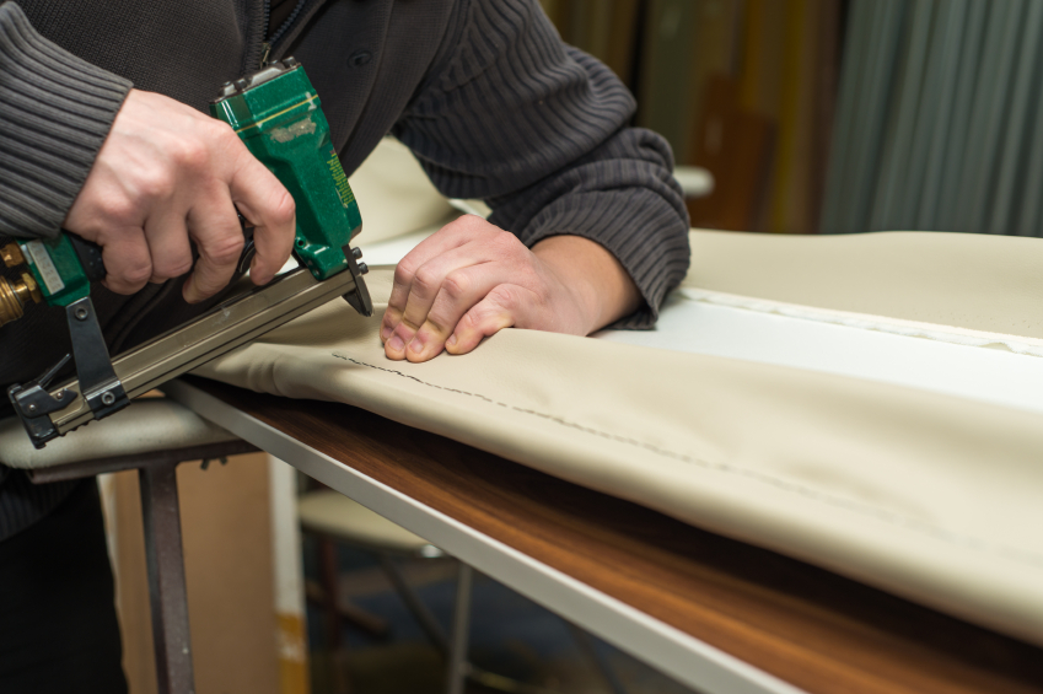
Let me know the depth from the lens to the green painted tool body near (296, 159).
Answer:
~0.594 meters.
